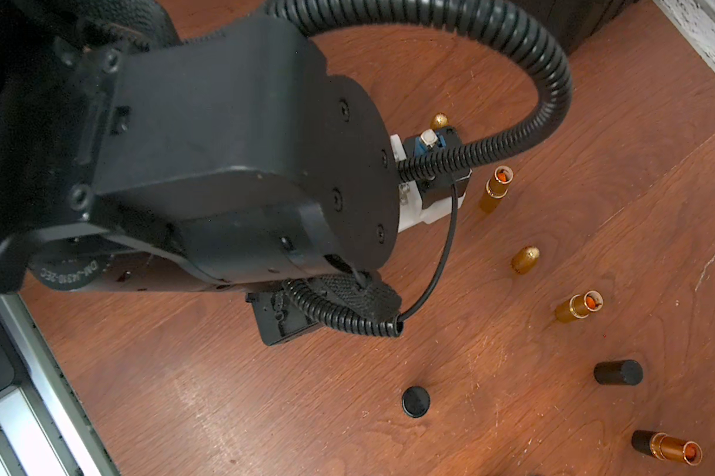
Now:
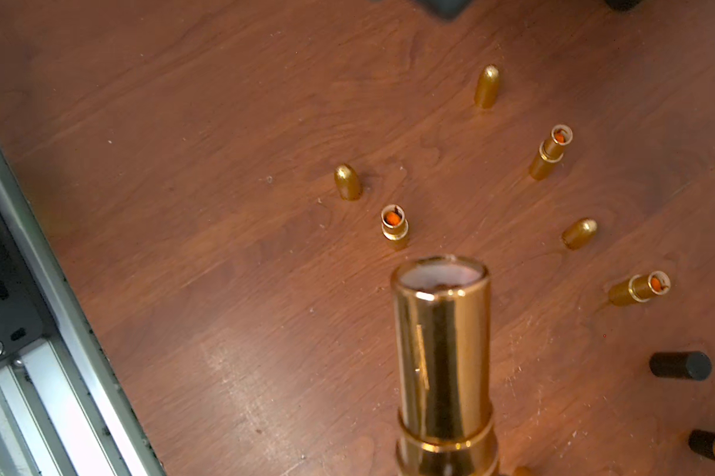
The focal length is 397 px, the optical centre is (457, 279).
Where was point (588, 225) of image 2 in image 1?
[532, 252]
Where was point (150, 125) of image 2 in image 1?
hidden
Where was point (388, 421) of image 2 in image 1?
[357, 442]
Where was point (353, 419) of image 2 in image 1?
[323, 443]
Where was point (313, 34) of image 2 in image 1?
hidden
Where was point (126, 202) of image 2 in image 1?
hidden
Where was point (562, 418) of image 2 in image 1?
[518, 428]
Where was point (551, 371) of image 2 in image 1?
[507, 386]
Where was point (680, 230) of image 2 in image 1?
[615, 252]
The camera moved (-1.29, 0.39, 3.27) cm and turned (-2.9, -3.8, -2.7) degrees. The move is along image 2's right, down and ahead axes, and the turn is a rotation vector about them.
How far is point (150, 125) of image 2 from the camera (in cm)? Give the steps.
Same point in image 1: hidden, so can't triangulate
Depth by eye ≈ 33.1 cm
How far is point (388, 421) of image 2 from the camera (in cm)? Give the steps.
Same point in image 1: (357, 442)
Lens distortion: small, but non-square pixels can throw off triangulation
Depth by eye ≈ 30.6 cm
